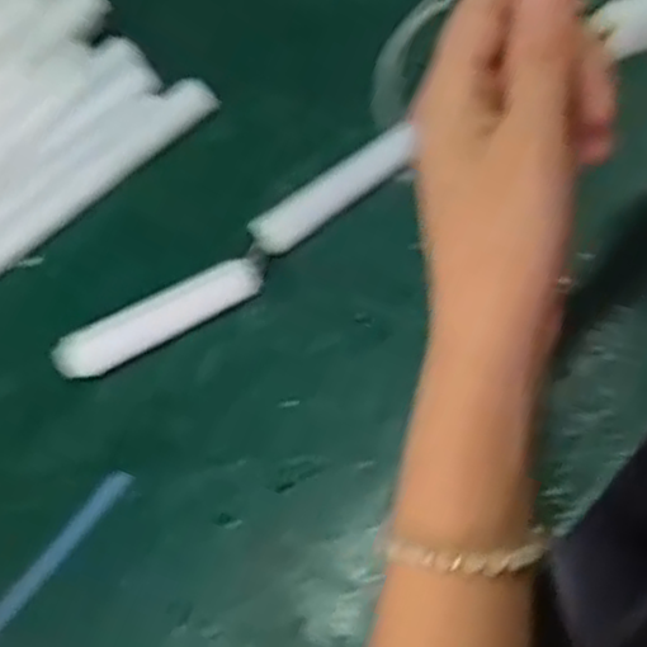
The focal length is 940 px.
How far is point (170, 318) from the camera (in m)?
0.416
